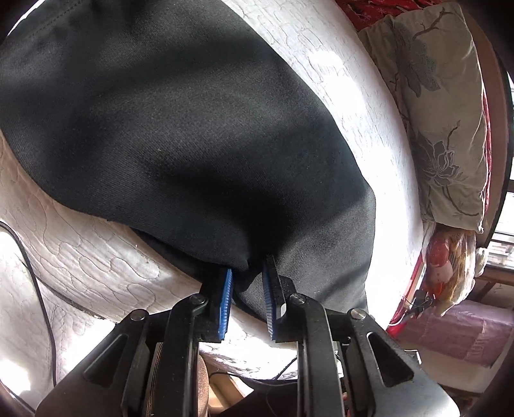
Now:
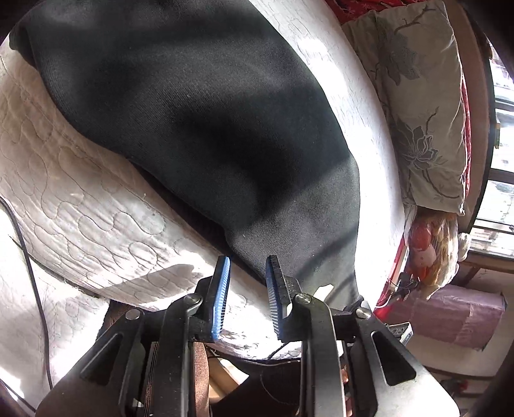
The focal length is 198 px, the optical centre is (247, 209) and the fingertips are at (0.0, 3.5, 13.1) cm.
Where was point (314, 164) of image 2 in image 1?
[321, 206]
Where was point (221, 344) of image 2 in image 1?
[223, 366]
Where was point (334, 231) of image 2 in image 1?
[342, 265]
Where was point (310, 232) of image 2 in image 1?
[315, 267]
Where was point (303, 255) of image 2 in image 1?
[308, 291]
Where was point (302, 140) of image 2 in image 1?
[306, 182]
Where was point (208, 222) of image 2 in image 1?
[203, 265]
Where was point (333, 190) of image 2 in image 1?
[343, 227]
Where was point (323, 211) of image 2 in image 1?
[329, 247]
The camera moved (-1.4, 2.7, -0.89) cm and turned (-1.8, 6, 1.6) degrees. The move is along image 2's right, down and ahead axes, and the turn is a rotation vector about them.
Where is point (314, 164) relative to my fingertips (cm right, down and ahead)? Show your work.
Same point in image 1: (321, 206)
Lens distortion: too large to triangulate
Depth by eye ≈ 12.7 cm
Right of the camera ≈ 4.6 cm
Down from the camera ≈ -3.1 cm
Offset = (right, down, depth) - fingertips = (4.6, -3.1, 12.7) - (0.0, 3.5, 13.1) = (4.6, -6.6, -0.4) cm
Between the fingers? no
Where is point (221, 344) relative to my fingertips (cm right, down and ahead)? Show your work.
Same point in image 1: (223, 366)
Lens distortion: too large to triangulate
Depth by eye ≈ 20.1 cm
Right of the camera ≈ -3.2 cm
Down from the camera ≈ 16.7 cm
Offset = (right, down, depth) - fingertips = (-3.2, 16.7, 20.1) - (0.0, 3.5, 13.1) = (-3.2, 13.2, 7.0) cm
Between the fingers? no
